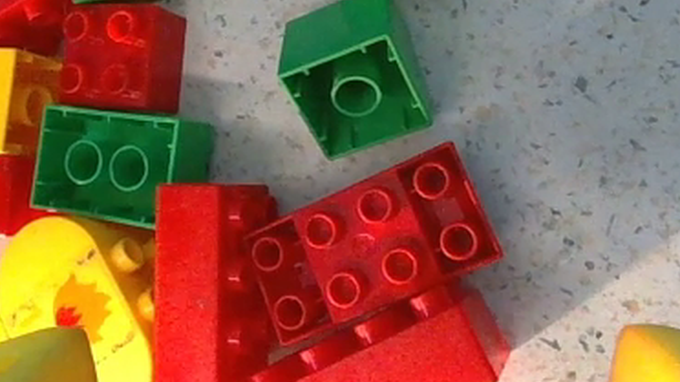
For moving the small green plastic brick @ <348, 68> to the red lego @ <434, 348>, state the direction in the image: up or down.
down

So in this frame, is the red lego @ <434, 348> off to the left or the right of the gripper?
right

